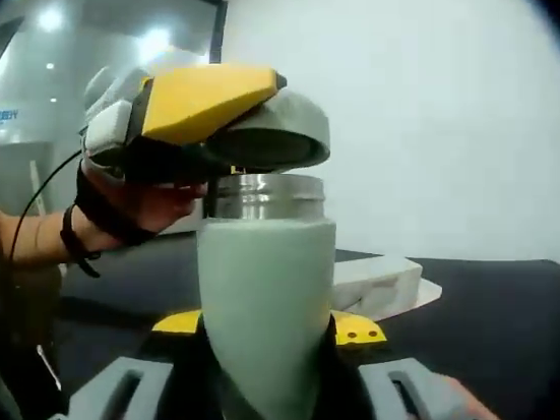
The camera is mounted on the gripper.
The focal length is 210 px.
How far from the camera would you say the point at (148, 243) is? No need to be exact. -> 710 mm
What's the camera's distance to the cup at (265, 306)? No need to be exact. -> 67 mm
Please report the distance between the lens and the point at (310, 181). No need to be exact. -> 75 mm
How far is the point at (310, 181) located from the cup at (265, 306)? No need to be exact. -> 46 mm
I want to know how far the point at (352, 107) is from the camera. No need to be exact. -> 573 mm
